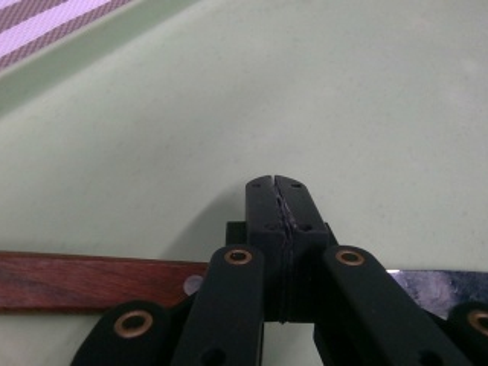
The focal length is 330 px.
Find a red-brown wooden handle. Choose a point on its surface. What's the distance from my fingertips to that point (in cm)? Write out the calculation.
Where the fingertips would meet: at (272, 205), depth ≈ 11.4 cm
Red-brown wooden handle: at (6, 281), depth ≈ 9.3 cm
Forward = object depth − fingertip depth = 9.3 − 11.4 = -2.1 cm
Right of the fingertips ≈ -7.7 cm
Down from the fingertips ≈ 2.0 cm
Straight-line distance = √(forward² + right² + down²) = √((-2.1)² + (-7.7)² + 2.0²) = 8.2 cm
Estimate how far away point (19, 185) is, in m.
0.110
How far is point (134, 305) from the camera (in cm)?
5.9
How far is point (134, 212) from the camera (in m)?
0.112
